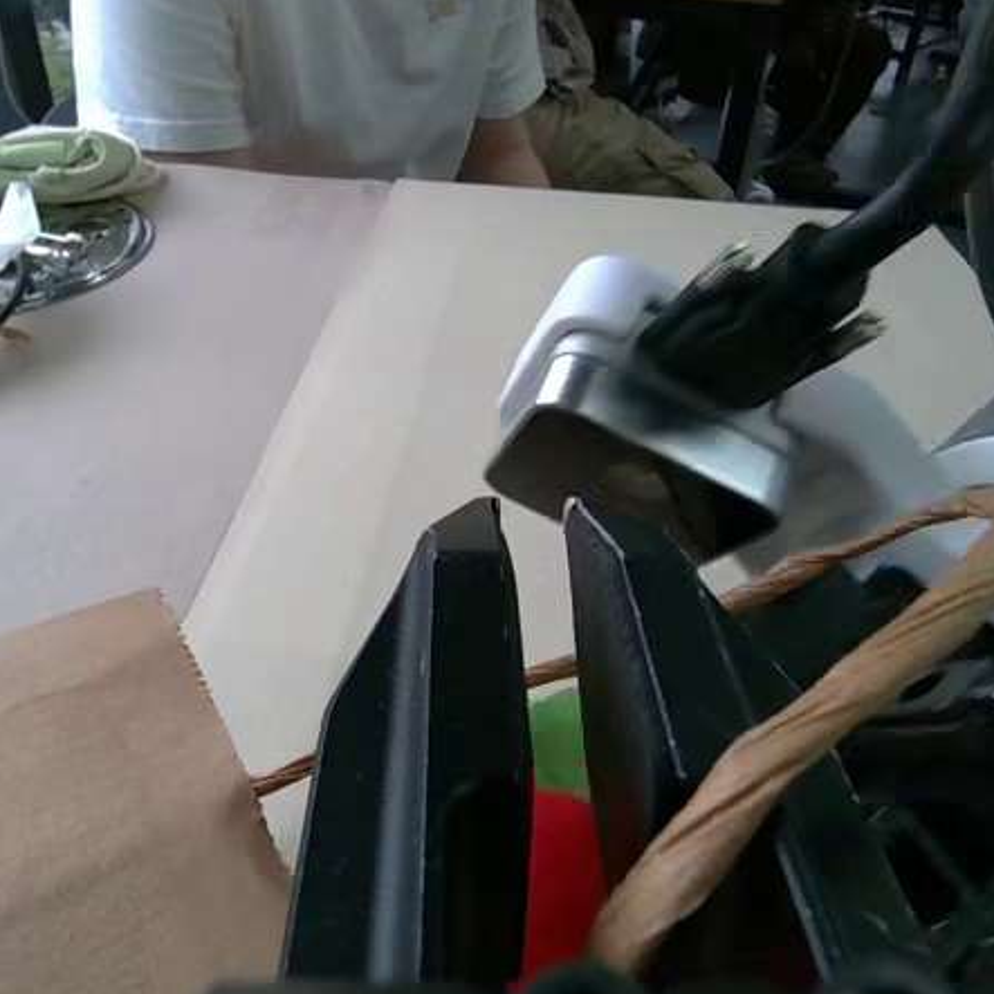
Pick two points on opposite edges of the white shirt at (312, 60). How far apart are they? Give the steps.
Real size ≈ 41.7 cm
Edge pixels: (75, 60), (539, 60)
Size in the image = 539 − 75 = 464 px
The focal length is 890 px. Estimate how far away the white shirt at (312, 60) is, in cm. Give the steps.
Distance = focal length × real size / size in the image = 890 × 41.7 / 464 = 80.0 cm
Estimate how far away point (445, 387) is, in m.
0.427
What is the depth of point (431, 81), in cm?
79.4
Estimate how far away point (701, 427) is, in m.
0.129
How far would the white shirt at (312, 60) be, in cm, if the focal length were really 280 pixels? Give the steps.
Distance = focal length × real size / size in the image = 280 × 41.7 / 464 = 25.2 cm
